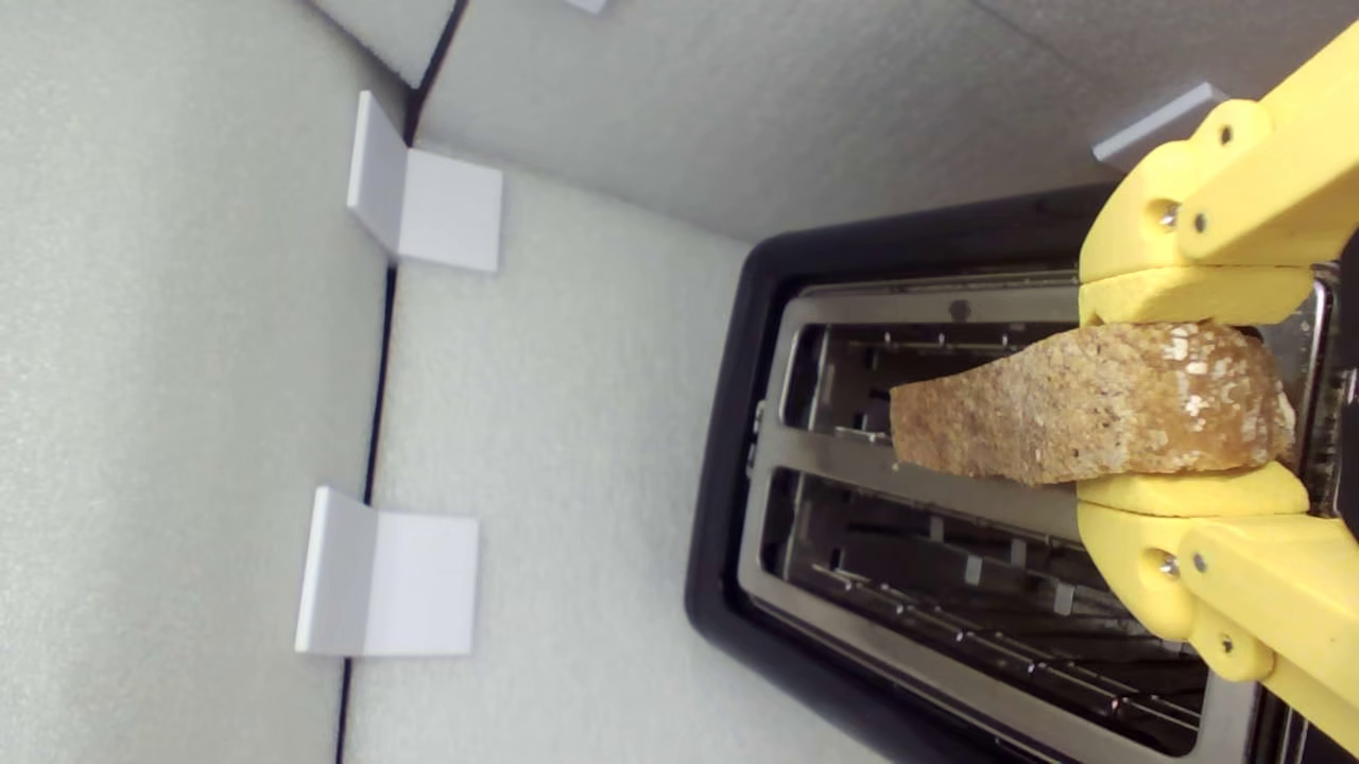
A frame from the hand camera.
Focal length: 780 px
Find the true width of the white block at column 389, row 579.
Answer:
9 centimeters
